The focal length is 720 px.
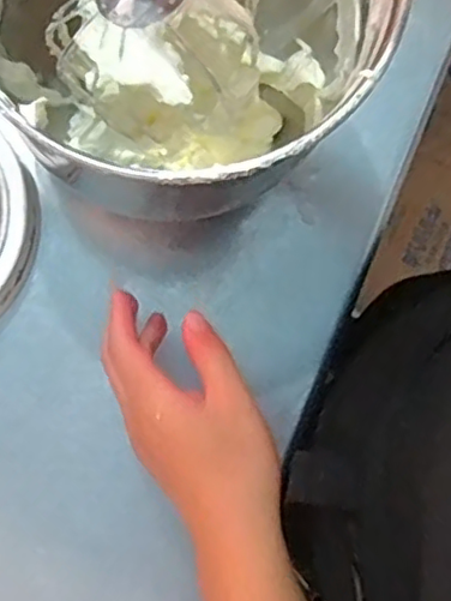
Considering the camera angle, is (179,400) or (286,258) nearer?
(179,400)

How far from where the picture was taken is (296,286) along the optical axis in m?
0.551

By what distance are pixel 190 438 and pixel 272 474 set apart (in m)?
0.044

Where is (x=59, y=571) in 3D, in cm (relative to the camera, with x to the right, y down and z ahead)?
(-11.7, 18.7, 52.2)

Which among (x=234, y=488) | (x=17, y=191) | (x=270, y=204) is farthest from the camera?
(x=270, y=204)

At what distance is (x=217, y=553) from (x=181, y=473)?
3.9 centimetres

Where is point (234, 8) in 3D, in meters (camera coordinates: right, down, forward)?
(0.006, -0.163, 0.387)

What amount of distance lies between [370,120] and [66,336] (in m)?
0.288

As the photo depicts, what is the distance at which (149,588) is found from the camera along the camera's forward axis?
52.2 centimetres

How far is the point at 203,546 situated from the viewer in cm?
36.3

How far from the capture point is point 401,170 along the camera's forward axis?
0.575m

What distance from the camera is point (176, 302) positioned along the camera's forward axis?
0.530 metres

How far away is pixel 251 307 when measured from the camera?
21.33 inches

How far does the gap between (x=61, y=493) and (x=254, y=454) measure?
0.701 ft

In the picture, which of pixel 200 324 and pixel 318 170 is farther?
pixel 318 170

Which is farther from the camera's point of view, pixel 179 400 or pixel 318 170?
pixel 318 170

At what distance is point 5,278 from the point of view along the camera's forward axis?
49.3 centimetres

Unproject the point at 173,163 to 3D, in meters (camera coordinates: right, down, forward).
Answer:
(-0.036, -0.094, 0.484)

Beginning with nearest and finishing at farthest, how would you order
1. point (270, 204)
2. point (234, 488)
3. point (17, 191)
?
point (234, 488)
point (17, 191)
point (270, 204)

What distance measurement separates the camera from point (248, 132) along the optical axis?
498 mm

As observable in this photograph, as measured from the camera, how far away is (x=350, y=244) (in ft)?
1.836

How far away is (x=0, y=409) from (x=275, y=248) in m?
0.234

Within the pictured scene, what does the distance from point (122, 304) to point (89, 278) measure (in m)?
0.120
